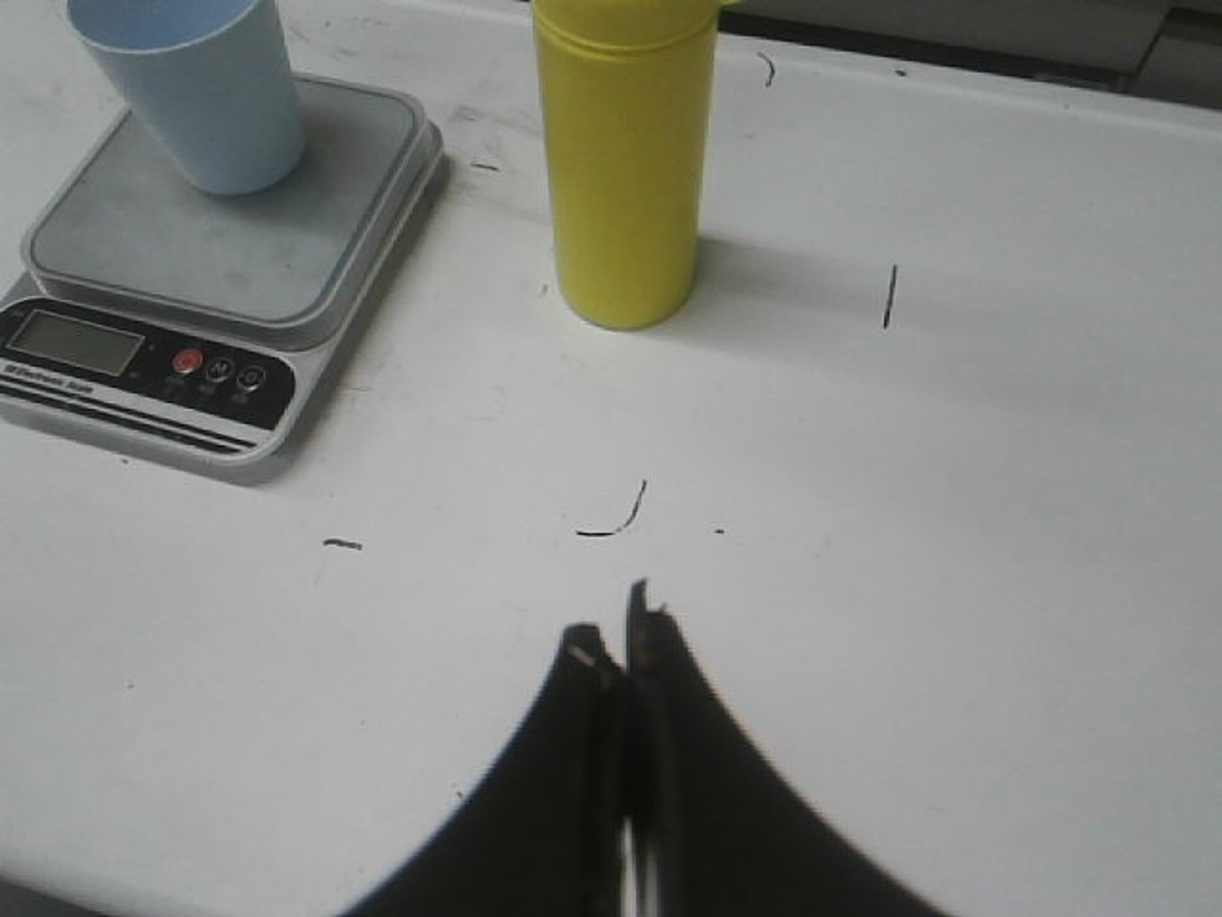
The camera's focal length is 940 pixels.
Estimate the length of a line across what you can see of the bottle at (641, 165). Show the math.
Actual span ≈ 5.8 cm
Edges: (548, 165), (701, 165)
Span in pixels = 701 − 548 = 153 px
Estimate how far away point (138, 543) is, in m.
0.372
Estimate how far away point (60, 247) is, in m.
0.406
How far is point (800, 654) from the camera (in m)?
0.346
